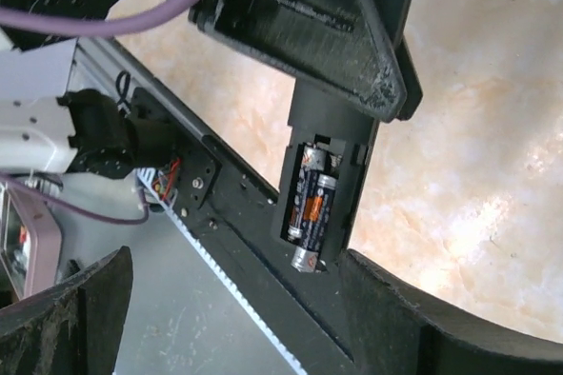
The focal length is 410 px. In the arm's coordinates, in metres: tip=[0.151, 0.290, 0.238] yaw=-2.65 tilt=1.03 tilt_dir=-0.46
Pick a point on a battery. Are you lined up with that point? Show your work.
Battery: pixel (317, 216)
Where the gripper would land if lowered straight down: (305, 239)
Error right in the image ≈ 0.004 m
Error up in the image ≈ 0.010 m
Image right, in the arm's axes = (cos(yaw), sin(yaw)) = (cos(-2.65), sin(-2.65)) = (-0.882, -0.472)
Image up, in the arm's axes = (-sin(yaw), cos(yaw)) = (0.472, -0.882)
Move = error right × image right + error up × image up = 0.004 × (-0.882, -0.472) + 0.010 × (0.472, -0.882) = (0.001, -0.011) m
New position = tip + move = (0.151, 0.290) + (0.001, -0.011) = (0.152, 0.279) m
Distance to move = √(0.001² + (-0.011)²) = 0.011 m
Lined up (within 0.02 m)? 0.011 < 0.02, so yes
